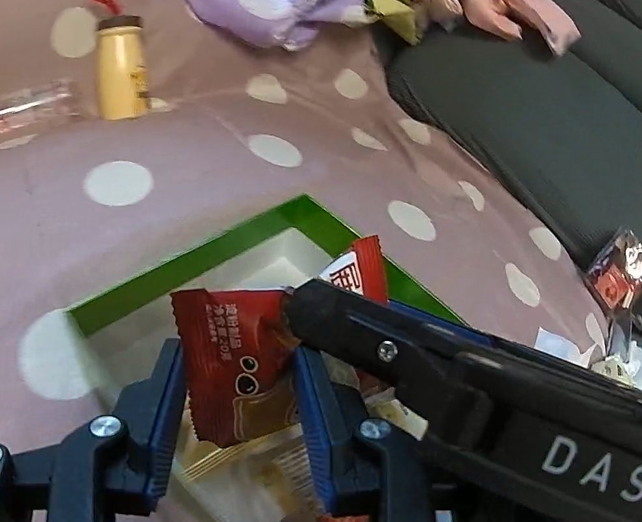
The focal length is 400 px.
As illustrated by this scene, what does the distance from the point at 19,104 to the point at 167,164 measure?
210 millimetres

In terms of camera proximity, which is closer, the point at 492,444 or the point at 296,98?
the point at 492,444

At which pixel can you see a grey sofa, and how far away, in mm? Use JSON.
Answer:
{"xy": [539, 99], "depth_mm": 633}

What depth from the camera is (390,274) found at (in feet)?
0.942

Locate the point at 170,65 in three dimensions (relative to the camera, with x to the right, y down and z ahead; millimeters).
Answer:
(-196, -269, 473)

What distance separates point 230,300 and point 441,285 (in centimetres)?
34.0

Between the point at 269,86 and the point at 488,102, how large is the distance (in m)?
0.411

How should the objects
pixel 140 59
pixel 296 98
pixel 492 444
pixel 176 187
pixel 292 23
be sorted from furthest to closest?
pixel 296 98 → pixel 292 23 → pixel 140 59 → pixel 176 187 → pixel 492 444

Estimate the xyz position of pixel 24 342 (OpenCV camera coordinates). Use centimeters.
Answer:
(-19.9, 5.8, 21.5)

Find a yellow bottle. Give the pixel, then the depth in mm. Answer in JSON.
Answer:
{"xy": [121, 70], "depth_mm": 407}

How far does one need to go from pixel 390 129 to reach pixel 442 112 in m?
0.143

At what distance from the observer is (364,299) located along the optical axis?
0.103 meters

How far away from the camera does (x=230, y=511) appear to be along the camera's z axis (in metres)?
0.197

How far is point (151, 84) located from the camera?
469 millimetres

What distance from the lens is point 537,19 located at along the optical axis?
1.903 ft

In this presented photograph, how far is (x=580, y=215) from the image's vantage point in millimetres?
604

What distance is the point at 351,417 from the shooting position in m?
0.084

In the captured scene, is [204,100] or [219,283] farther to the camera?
[204,100]

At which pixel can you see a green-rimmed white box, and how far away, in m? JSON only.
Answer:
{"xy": [193, 262], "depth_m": 0.245}

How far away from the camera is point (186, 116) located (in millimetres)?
472

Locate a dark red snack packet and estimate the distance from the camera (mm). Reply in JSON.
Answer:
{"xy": [232, 367], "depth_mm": 113}
